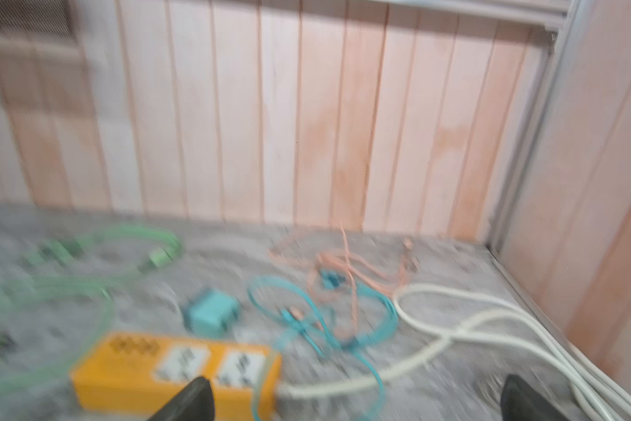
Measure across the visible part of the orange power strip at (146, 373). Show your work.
Real size ≈ 15.1 cm
Endpoints: (77, 368), (256, 383)
Apparent size = √((256 - 77)² + (383 - 368)²) = 180 px
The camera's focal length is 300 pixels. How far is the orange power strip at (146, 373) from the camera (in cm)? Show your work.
Depth = focal length · real size / apparent size = 300 · 15.1 / 180 = 25.2 cm
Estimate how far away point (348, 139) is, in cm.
55.1
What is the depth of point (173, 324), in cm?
35.1
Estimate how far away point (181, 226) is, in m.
0.567
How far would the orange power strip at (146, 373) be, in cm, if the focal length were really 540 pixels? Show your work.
Depth = focal length · real size / apparent size = 540 · 15.1 / 180 = 45.3 cm
